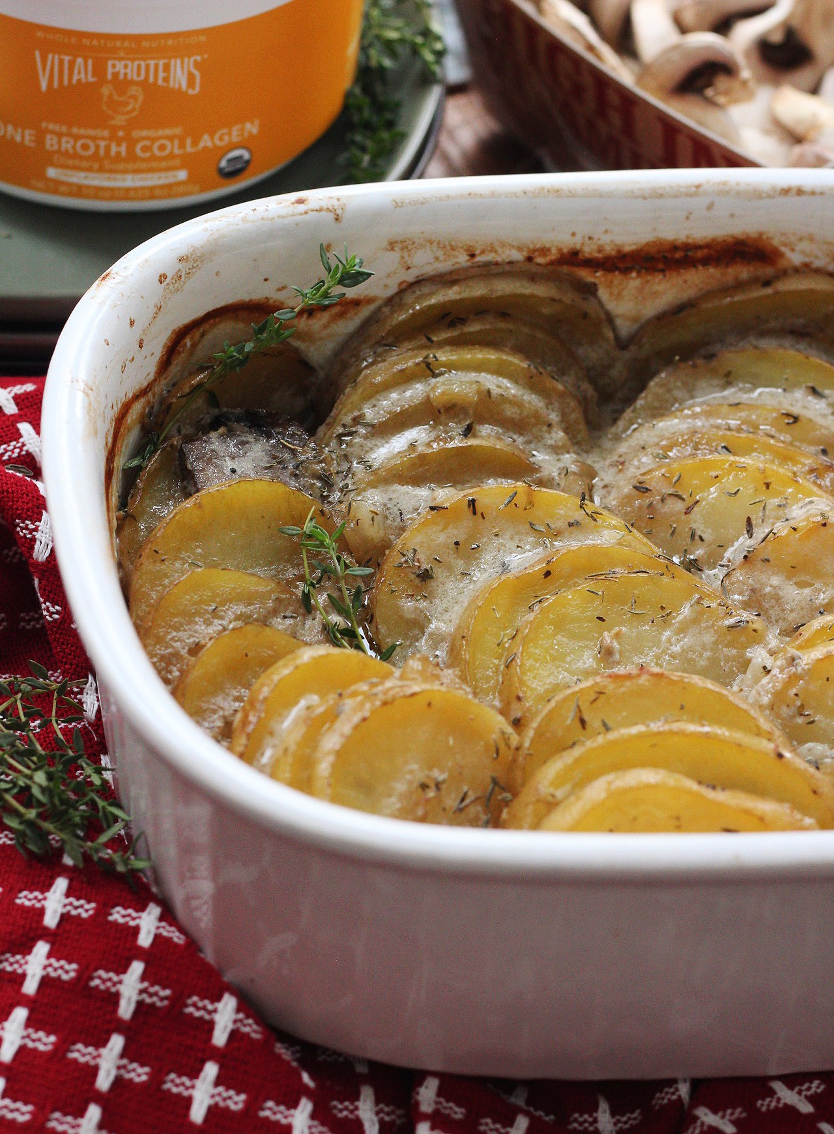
Please compare the spot at pixel column 799, row 118 and the golden browned potato slice near column 502, row 297 and say which is nearer to the camera.
golden browned potato slice near column 502, row 297
Tell me how far it is between the spot at pixel column 643, row 206 and the spot at pixel column 220, row 335. In inches, please. Round it. Leave out the unit.
4
Range to the fresh thyme sprig near column 262, row 339 in inches? Round it. Leave out the unit.
17
what depth is the spot at pixel column 220, row 335 at
In inches, please. Round it. Leave out the unit.
18
the spot at pixel column 643, row 206 vs the spot at pixel column 586, row 937, which is further away
spot at pixel column 643, row 206
Compute the norm of the vector from the spot at pixel column 799, row 118 to the fresh thyme sprig near column 262, row 339. In inches, please. Round it. Leave out the unit.
10
